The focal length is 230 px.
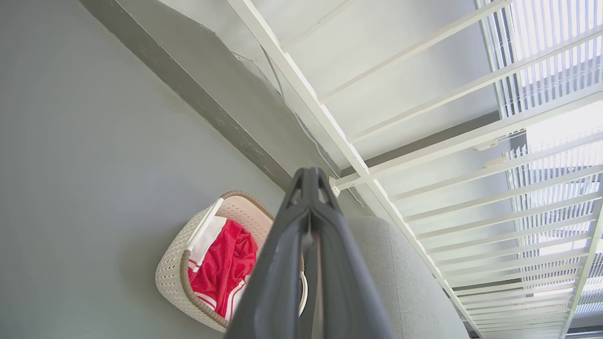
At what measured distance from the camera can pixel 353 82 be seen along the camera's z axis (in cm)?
69.1

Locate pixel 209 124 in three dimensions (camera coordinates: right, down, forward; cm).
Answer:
(-26.5, -11.0, 67.3)

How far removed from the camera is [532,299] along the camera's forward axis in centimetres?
142.0

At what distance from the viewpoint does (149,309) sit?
40.1 centimetres

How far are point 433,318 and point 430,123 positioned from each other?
79.3 centimetres

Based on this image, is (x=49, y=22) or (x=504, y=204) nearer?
(x=49, y=22)

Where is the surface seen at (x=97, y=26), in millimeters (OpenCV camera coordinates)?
(-463, -312, 498)

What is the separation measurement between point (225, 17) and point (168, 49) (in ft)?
0.81

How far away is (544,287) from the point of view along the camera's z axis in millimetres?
1332

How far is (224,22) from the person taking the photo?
2.368ft

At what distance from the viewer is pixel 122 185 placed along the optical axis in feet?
1.44

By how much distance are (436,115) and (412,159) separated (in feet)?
1.01

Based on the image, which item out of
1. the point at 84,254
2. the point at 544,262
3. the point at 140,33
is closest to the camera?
the point at 84,254

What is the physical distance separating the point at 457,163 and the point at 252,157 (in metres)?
0.98

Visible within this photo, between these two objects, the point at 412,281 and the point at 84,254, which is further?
the point at 412,281

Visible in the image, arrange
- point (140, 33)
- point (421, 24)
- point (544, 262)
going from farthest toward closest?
point (544, 262) → point (421, 24) → point (140, 33)

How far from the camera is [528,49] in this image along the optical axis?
2.396ft

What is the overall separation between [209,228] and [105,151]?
9.82 inches

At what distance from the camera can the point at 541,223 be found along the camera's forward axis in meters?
1.08

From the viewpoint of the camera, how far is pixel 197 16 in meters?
0.67

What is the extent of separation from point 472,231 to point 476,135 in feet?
2.25

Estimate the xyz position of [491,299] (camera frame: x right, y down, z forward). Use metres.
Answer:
(1.310, 0.939, 1.488)

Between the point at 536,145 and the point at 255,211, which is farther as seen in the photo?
the point at 536,145
